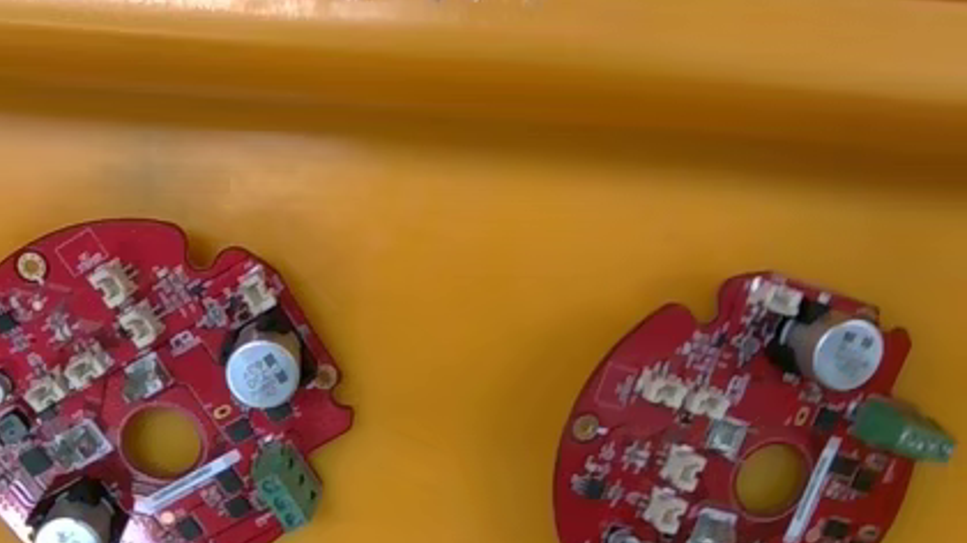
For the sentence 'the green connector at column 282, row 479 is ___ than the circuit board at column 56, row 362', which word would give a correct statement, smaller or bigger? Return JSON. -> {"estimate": "smaller"}
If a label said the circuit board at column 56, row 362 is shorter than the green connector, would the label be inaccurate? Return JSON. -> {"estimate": "yes"}
